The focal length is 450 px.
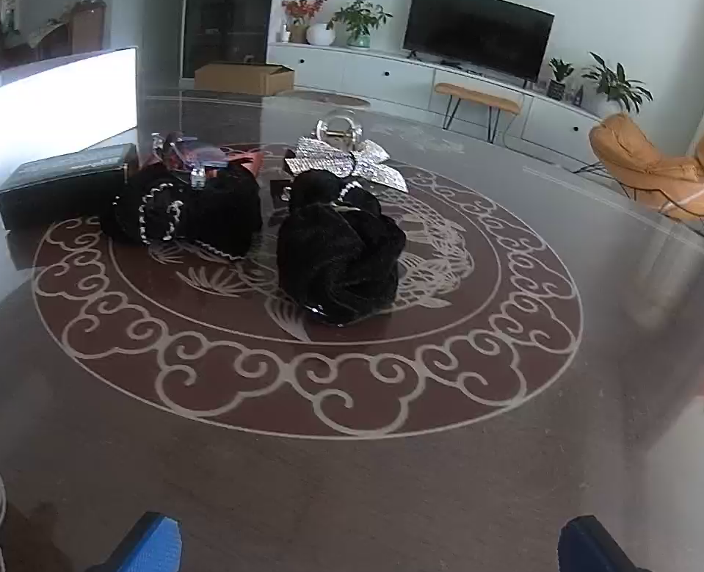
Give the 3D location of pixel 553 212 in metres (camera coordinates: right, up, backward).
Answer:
(0.192, 0.079, -0.405)

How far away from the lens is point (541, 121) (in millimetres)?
2579

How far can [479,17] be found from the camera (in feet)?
8.345

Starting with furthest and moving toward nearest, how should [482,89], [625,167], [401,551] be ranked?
[482,89] > [625,167] > [401,551]

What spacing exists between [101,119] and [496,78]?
2.914 metres

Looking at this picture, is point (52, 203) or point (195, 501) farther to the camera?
point (52, 203)

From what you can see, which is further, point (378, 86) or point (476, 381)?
point (378, 86)

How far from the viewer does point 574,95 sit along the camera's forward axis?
257.7cm

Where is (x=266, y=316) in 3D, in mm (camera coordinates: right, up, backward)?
(-43, -15, -225)

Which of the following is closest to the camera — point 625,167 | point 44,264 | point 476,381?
point 476,381

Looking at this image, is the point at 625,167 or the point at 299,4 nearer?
the point at 625,167

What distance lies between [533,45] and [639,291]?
289.4 cm

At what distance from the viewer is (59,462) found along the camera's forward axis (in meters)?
0.141

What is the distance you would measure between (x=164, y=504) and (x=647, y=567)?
193 mm

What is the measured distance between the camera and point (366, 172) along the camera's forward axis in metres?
0.300

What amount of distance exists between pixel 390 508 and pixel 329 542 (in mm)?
26

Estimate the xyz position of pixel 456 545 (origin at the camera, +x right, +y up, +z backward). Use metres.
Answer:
(0.037, -0.090, -0.135)

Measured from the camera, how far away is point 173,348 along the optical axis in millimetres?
199

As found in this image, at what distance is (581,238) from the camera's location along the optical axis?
37.0 cm

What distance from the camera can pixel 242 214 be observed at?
25.9cm

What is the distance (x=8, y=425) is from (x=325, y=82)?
10.470ft

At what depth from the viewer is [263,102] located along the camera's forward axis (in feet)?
2.028

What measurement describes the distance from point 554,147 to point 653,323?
2741 millimetres
